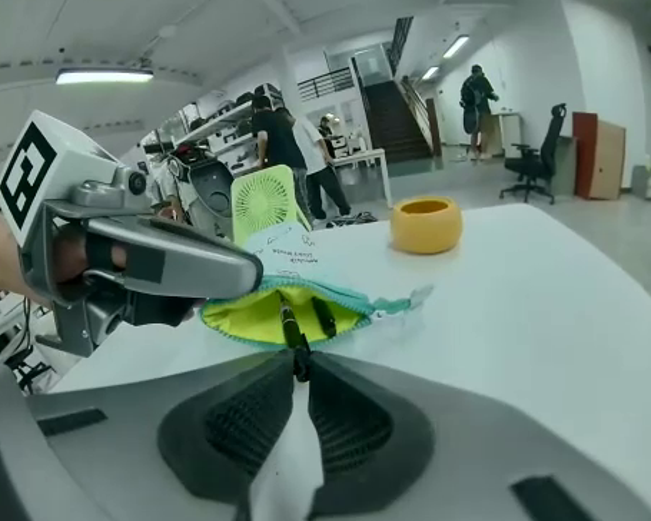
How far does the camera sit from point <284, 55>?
2.443 meters from the camera.
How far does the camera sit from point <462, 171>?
2.891 meters from the camera.
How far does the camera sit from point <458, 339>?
0.162 meters from the camera.
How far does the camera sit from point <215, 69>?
2.645 meters from the camera.
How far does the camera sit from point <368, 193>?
3.449 meters from the camera.
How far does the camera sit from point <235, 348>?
0.209 meters from the camera.
